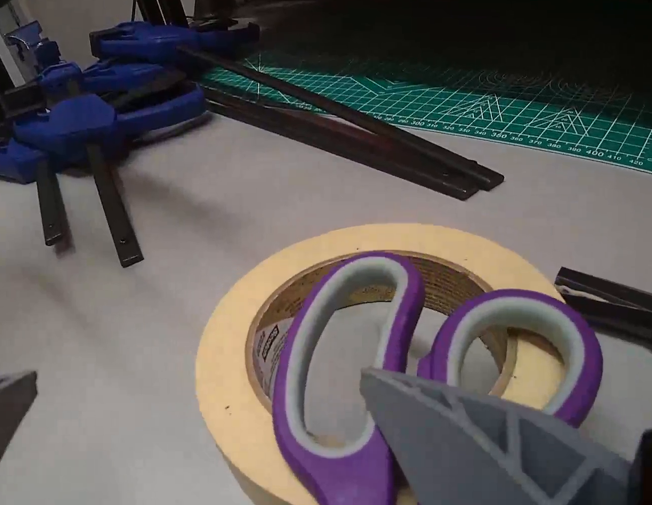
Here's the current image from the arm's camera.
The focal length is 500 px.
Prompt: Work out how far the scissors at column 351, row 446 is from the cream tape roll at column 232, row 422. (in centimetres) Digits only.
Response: 4.1

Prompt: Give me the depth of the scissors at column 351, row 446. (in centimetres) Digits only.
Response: 11.5

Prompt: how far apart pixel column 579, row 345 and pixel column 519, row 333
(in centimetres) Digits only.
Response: 2.3

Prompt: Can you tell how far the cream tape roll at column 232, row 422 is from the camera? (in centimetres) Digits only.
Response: 13.9

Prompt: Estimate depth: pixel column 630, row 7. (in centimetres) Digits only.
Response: 40.3

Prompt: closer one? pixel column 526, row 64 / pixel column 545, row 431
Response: pixel column 545, row 431

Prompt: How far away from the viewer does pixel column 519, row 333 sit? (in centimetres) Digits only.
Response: 14.9

